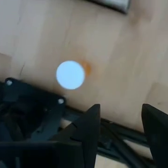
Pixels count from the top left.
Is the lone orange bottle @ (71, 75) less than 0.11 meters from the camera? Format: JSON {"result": false}
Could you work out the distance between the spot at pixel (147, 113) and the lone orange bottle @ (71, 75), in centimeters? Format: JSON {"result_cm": 16.6}
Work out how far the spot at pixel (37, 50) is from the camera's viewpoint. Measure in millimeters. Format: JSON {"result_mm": 314}
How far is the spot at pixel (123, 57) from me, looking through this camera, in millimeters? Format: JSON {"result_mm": 280}
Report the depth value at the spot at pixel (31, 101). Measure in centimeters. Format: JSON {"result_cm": 29.3}
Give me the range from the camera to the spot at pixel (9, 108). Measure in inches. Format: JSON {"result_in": 9.4}
